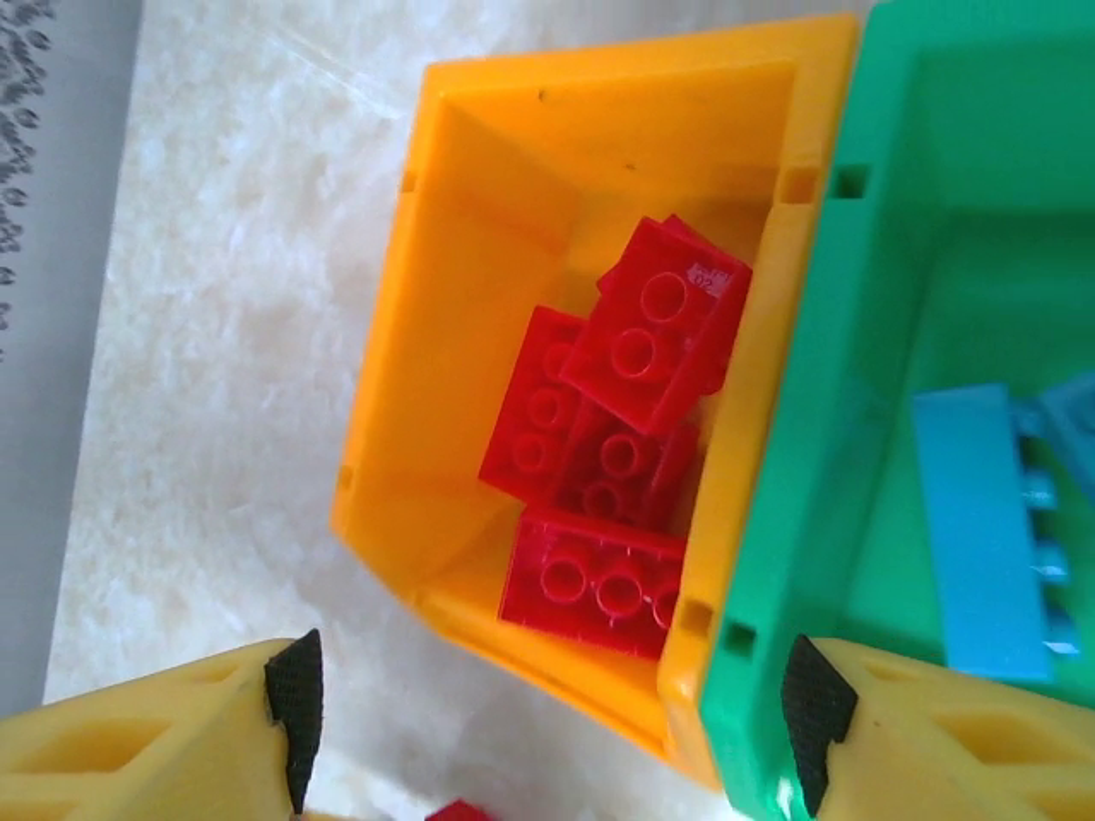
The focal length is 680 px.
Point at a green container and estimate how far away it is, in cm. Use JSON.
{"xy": [952, 274], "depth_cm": 18.0}
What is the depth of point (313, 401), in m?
0.339
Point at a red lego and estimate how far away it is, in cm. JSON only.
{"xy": [594, 582], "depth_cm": 18.8}
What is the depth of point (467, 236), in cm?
20.9
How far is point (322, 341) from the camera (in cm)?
33.9
